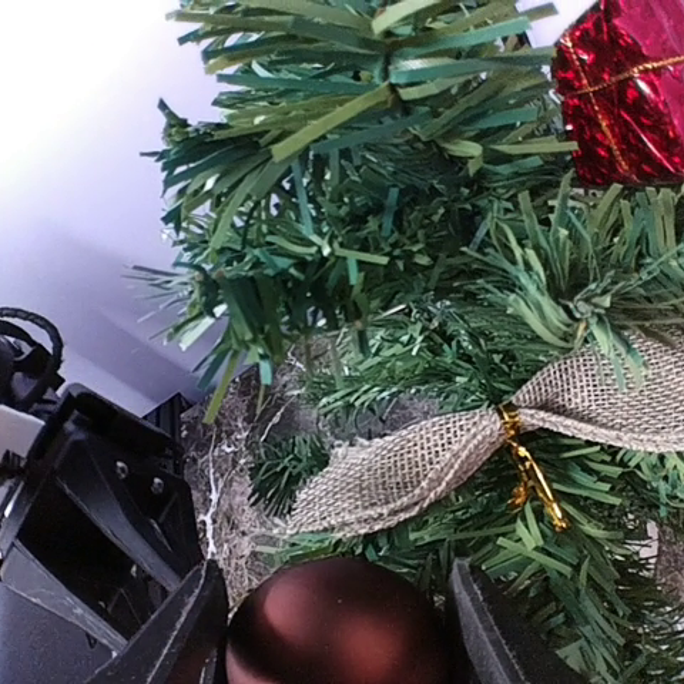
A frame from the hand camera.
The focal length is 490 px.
To list the burlap bow at (503,426) ahead of the dark red bauble at (337,627) when naming things across the image from one edge to the other, which edge, left or right, do you begin at?
Answer:
right
Suppose the picture is shown in a mirror. Does the burlap bow at (503,426) then appear on the left?
Answer:
yes
In a NumPy image array indexed as img[row, col] with row 0 at the top, is the row index of the dark red bauble at (337,627) larger than that of the burlap bow at (503,426)?
Answer:
yes
